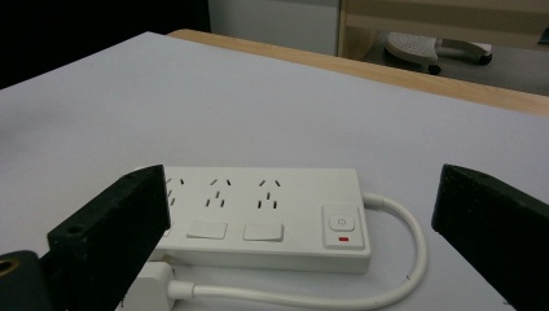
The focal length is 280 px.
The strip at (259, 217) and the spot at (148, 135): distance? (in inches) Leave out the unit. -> 8.3
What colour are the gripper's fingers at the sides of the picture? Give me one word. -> Black
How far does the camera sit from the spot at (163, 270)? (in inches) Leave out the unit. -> 7.4
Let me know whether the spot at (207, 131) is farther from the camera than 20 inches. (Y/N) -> N.
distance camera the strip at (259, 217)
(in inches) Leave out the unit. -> 8.7
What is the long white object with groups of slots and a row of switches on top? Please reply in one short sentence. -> It is a power strip.
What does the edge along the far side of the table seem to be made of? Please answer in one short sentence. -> It seems to be made of light-coloured wood.
